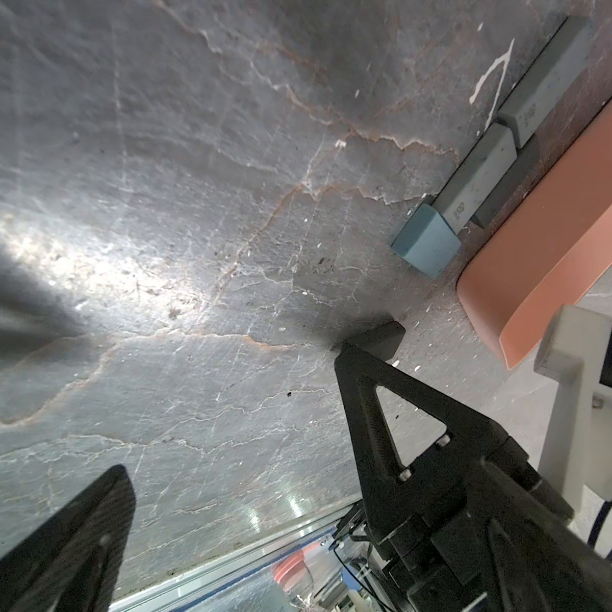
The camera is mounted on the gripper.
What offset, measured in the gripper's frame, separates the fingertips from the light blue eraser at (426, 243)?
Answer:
right 6.0 cm / up 3.4 cm / forward 9.4 cm
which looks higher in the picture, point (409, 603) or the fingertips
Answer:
the fingertips
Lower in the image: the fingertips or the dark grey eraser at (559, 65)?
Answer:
the fingertips
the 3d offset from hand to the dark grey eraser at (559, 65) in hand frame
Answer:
right 10.9 cm / up 10.3 cm / forward 10.7 cm
